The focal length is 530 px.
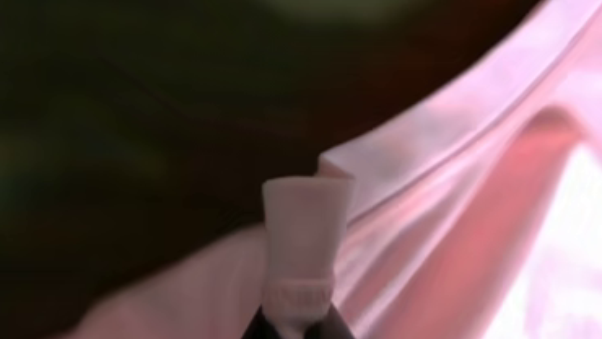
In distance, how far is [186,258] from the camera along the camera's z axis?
0.466 feet

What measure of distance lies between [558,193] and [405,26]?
0.299ft

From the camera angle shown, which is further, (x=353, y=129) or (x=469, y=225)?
(x=469, y=225)

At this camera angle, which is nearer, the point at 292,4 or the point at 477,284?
the point at 292,4

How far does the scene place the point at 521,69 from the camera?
0.175 metres

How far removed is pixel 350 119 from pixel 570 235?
10.8 centimetres

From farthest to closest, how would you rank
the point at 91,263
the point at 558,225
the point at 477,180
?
the point at 558,225 > the point at 477,180 > the point at 91,263

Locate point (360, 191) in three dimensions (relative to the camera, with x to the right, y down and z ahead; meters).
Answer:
(0.017, 0.006, 0.156)

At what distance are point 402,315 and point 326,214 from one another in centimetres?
8.1

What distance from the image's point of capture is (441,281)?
179 millimetres

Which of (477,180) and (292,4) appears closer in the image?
(292,4)

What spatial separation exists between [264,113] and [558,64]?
110mm

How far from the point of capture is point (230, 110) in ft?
0.457

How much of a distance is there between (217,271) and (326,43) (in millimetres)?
70

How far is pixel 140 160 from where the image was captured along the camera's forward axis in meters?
0.132

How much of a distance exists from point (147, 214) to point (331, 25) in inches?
2.81

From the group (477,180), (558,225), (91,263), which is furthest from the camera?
(558,225)

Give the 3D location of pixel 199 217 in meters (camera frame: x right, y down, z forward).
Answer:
(-0.027, 0.013, 0.141)

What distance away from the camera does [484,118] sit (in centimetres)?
17.1

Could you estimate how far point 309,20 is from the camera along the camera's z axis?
5.65 inches

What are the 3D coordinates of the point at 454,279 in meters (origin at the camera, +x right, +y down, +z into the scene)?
(0.052, 0.037, 0.182)

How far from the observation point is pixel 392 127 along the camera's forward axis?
157 mm

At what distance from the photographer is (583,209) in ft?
0.668
